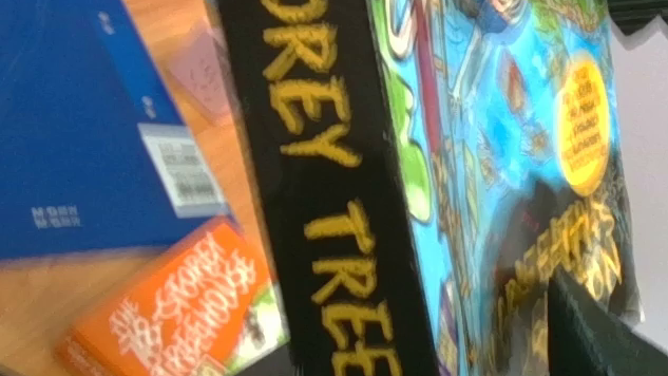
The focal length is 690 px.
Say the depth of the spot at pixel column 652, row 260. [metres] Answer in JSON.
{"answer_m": 0.687}
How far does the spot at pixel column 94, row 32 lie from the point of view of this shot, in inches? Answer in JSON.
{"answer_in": 22.0}
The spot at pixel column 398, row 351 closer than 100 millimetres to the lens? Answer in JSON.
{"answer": true}
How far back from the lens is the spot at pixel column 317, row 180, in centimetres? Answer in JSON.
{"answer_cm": 7.3}
